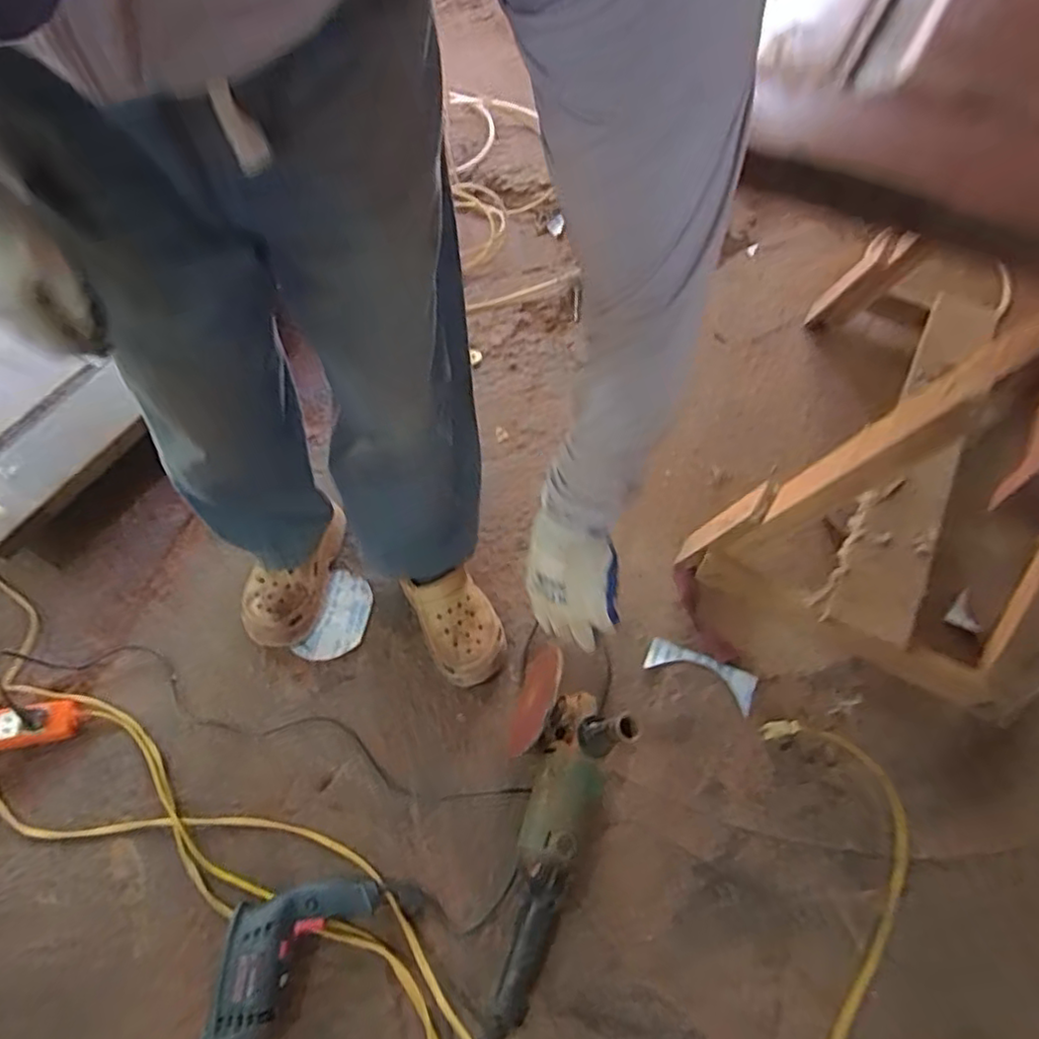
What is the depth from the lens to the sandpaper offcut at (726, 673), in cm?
97.8
